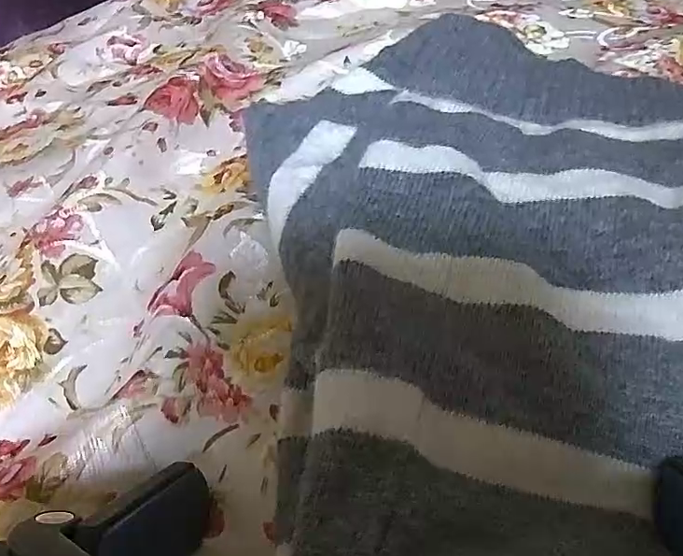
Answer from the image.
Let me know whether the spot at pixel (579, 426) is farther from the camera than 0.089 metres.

yes

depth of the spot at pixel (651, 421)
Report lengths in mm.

123 millimetres

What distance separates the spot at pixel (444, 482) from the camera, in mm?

112 millimetres

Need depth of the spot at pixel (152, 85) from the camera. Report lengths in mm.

282 millimetres

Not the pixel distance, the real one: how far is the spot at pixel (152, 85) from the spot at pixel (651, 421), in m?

0.239 metres

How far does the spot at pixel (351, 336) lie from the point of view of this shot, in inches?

5.1 inches

